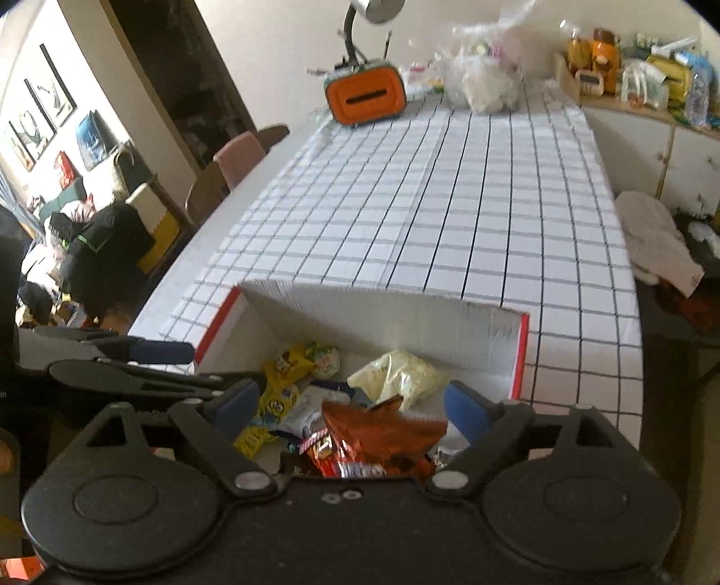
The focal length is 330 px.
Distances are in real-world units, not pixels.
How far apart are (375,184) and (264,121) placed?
1.06m

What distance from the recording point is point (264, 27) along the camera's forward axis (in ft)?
3.01

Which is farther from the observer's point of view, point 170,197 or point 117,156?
point 170,197

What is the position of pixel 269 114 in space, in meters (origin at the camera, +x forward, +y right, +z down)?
(1.267, -0.363, -0.840)

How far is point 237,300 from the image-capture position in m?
0.33

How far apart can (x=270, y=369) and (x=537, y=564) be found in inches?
13.84

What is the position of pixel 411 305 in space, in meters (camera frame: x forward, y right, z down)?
(0.263, 0.046, 0.000)

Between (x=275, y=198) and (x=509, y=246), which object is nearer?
(x=509, y=246)

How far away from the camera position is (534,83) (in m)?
0.73

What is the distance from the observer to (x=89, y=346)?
0.514 ft

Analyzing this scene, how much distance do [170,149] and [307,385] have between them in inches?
90.83

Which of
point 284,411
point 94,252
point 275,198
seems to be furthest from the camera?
point 94,252

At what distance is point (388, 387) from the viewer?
11.29 inches

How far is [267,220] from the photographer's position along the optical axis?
1.977 feet

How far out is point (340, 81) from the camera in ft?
2.15

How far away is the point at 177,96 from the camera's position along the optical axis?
2646mm

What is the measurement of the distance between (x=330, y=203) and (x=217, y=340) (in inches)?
13.82

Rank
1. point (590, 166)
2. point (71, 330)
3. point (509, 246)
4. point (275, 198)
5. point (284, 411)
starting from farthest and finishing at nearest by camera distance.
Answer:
point (275, 198), point (590, 166), point (509, 246), point (284, 411), point (71, 330)

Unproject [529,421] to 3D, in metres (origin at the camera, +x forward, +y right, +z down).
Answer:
(0.076, 0.047, 0.031)

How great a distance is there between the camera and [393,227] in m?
0.48

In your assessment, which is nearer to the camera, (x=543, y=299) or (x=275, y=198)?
(x=543, y=299)

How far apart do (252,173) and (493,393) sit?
748mm

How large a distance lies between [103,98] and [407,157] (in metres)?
2.10
